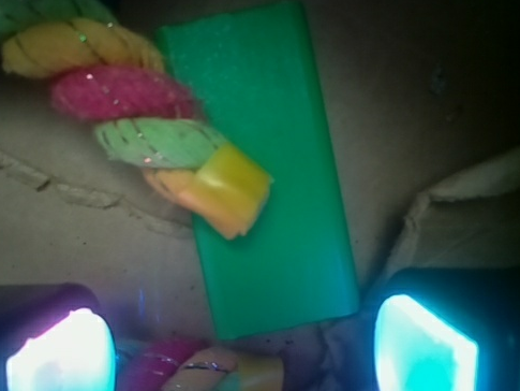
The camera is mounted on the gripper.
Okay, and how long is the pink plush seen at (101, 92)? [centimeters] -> 2.1 centimeters
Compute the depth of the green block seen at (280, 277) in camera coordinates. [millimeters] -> 65 millimeters
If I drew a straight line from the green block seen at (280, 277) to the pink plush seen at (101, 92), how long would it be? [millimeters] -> 44 millimeters
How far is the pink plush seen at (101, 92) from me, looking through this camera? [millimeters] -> 50 millimeters
